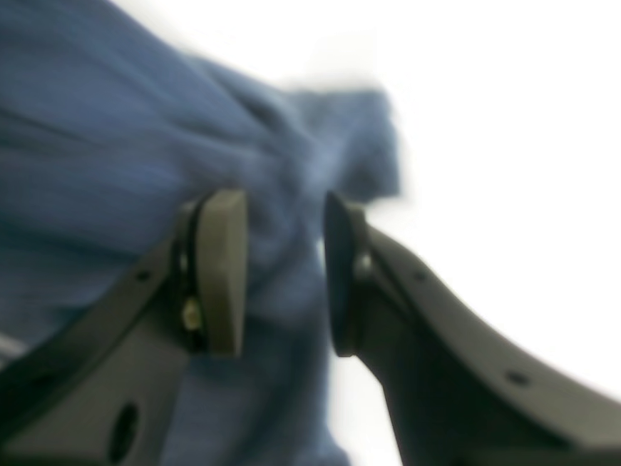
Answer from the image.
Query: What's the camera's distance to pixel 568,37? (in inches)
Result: 7.5 inches
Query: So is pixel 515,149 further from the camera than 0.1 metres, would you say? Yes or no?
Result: yes
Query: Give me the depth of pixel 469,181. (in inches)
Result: 7.3 inches
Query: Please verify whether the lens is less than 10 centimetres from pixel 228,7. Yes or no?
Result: no
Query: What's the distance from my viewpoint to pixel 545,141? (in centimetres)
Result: 18.9 centimetres
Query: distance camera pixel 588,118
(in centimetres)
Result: 19.2 centimetres
